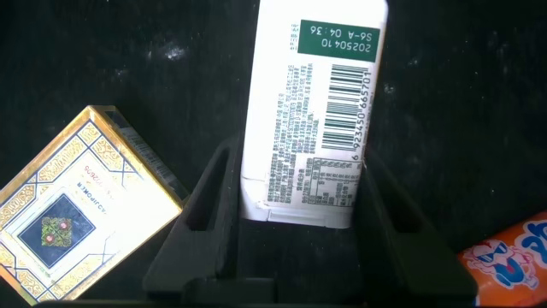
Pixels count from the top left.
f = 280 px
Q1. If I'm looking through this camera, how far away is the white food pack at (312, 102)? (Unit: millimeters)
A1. About 102 mm from the camera.

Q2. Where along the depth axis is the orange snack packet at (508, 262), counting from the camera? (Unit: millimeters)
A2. The camera is 115 mm from the orange snack packet at (508, 262).

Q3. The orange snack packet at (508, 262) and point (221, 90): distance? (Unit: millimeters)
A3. Around 145 mm, point to point.

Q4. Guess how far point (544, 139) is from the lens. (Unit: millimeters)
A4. Looks like 125 mm.

